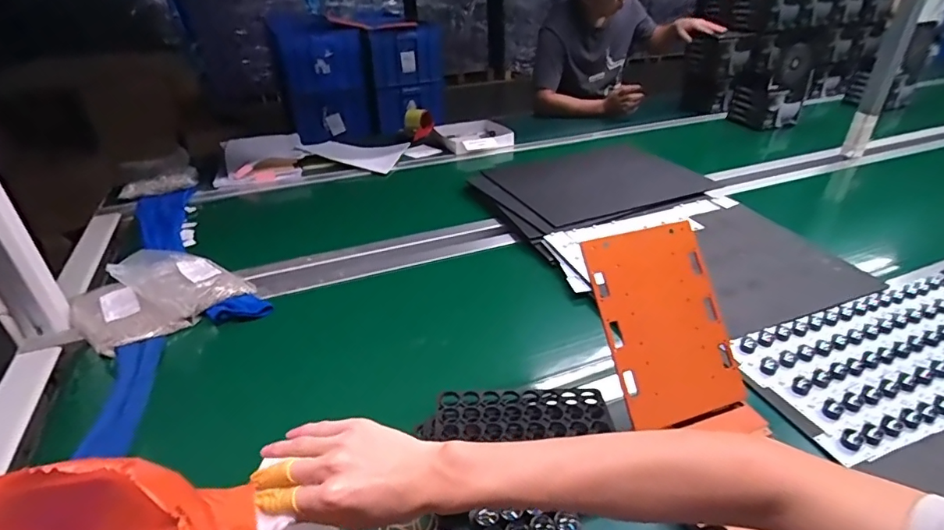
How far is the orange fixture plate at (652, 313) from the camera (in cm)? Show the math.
Edges: (636, 231), (693, 420)
True size: about 24.2 cm
Size in pixels = sqrt((693 - 636)^2 + (420 - 231)^2) = 197 px
Focal length: about 490 px
Distance from the camera = focal length * true size / size in pixels = 490 * 24.2 / 197 = 60.2 cm
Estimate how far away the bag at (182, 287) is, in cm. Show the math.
Edges: (107, 265), (256, 291)
True size: about 26.5 cm
Size in pixels = sqrt((256 - 107)^2 + (291 - 265)^2) = 151 px
Distance from the camera = focal length * true size / size in pixels = 490 * 26.5 / 151 = 86.0 cm
